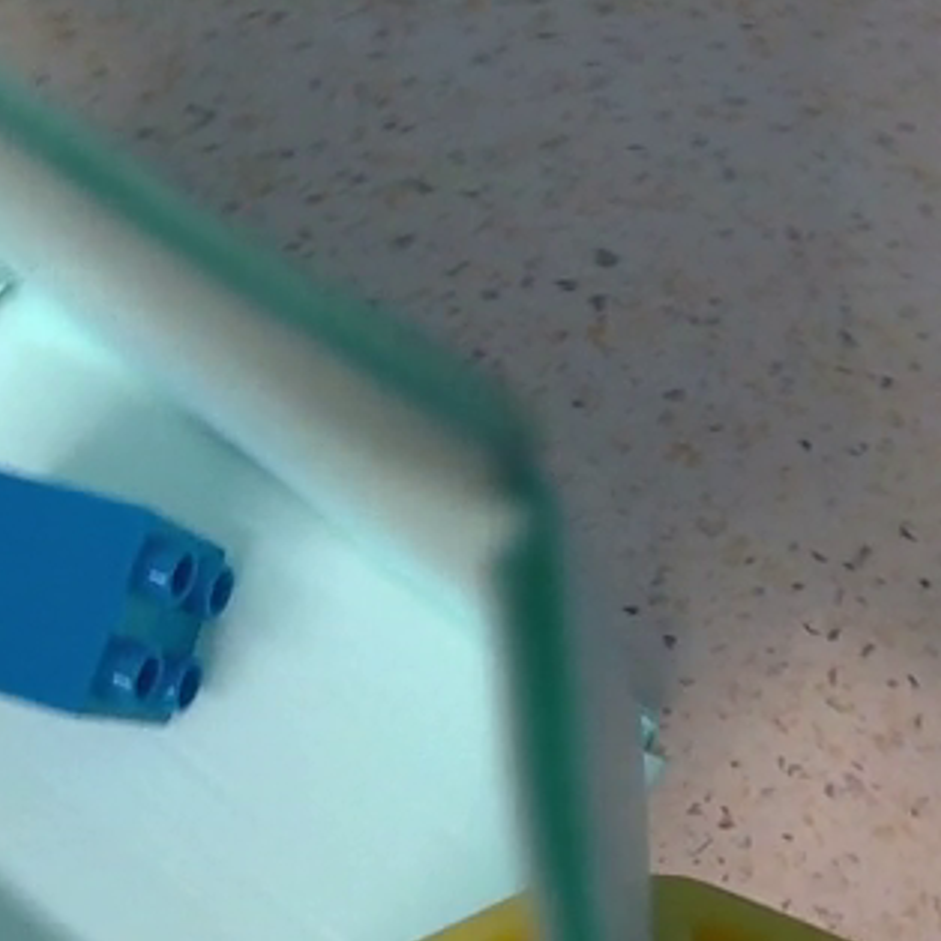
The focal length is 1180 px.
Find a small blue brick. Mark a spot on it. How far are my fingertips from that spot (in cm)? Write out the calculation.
Where the fingertips would meet: pixel (633, 939), depth ~ 9.3 cm
Small blue brick: pixel (28, 585), depth ~ 17.0 cm
Ahead = object depth - fingertip depth = 17.0 - 9.3 = 7.7 cm
Right of the fingertips ~ -8.7 cm
Down from the fingertips ~ -2.3 cm
Straight-line distance = sqrt(ahead**2 + right**2 + down**2) = sqrt(7.7**2 + (-8.7)**2 + (-2.3)**2) = 11.8 cm
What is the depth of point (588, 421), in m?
0.216
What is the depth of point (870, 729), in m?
0.206
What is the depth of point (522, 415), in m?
0.216
